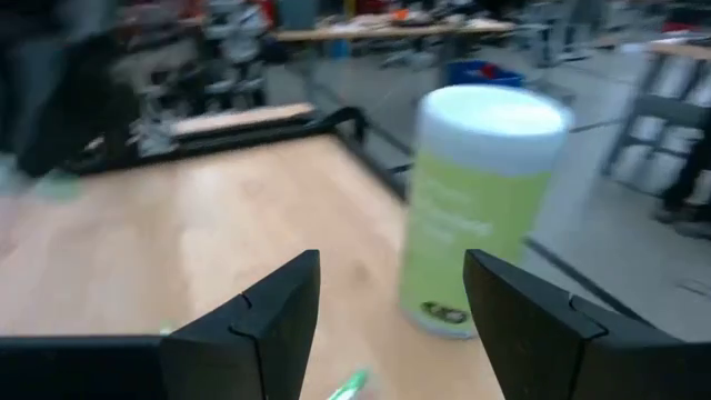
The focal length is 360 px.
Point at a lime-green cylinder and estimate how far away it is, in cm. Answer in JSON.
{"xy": [478, 211], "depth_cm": 25.7}
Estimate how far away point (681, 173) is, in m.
1.795
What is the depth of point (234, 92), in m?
2.119
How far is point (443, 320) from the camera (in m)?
0.327
